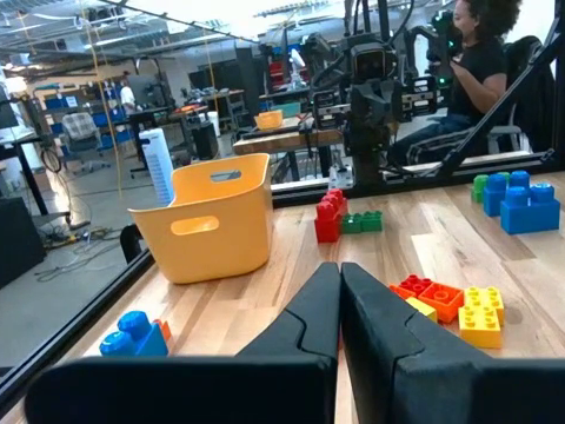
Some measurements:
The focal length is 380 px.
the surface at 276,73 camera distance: 3505mm
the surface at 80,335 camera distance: 468mm
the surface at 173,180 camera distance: 709mm
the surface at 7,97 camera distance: 3699mm
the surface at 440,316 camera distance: 350mm
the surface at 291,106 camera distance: 2727mm
